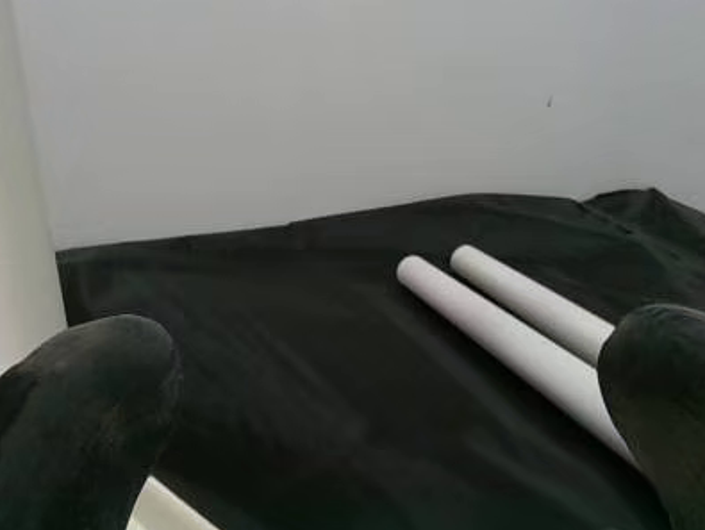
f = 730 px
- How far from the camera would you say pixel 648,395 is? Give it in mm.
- Roughly 89mm.
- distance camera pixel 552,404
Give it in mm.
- Roughly 444mm.
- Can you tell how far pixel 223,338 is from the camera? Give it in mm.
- Roughly 484mm.
